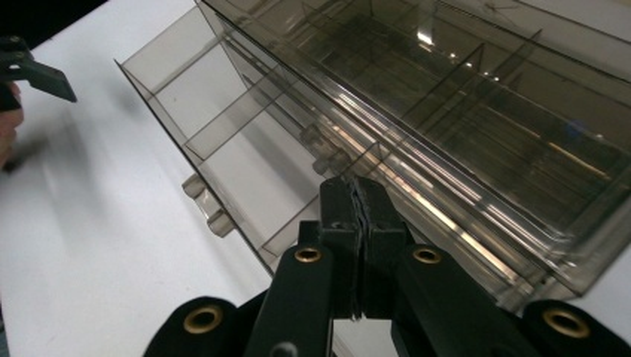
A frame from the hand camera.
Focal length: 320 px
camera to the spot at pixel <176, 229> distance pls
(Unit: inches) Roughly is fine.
approximately 10 in
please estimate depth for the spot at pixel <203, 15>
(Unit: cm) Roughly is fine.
approximately 20 cm
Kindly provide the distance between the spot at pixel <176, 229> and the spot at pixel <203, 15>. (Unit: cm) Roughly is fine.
approximately 15 cm
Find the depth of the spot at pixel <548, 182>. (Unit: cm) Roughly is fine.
approximately 19 cm
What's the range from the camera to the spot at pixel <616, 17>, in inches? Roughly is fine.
approximately 9 in
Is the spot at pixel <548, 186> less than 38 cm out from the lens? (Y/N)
Y
